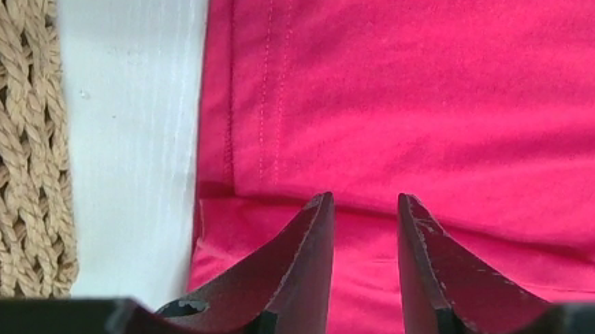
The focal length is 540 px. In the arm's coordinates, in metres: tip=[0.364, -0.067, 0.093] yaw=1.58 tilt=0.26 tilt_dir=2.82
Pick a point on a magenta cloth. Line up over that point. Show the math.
Magenta cloth: pixel (441, 30)
Going straight down, the gripper lands at: (349, 71)
Gap right in the picture ≈ 0.034 m
Gap up in the picture ≈ 0.017 m
Picture right, in the arm's axes = (cos(yaw), sin(yaw)) = (cos(1.58), sin(1.58)) = (-0.009, 1.000)
Picture up, in the arm's axes = (-sin(yaw), cos(yaw)) = (-1.000, -0.009)
Move = gap right × picture right + gap up × picture up = 0.034 × (-0.009, 1.000) + 0.017 × (-1.000, -0.009) = (-0.017, 0.034) m
New position = tip + move = (0.364, -0.067) + (-0.017, 0.034) = (0.347, -0.033) m
Distance to move = √((-0.017)² + 0.034²) = 0.038 m
Already lined up (within 0.02 m)? 0.038 ≥ 0.02, so no
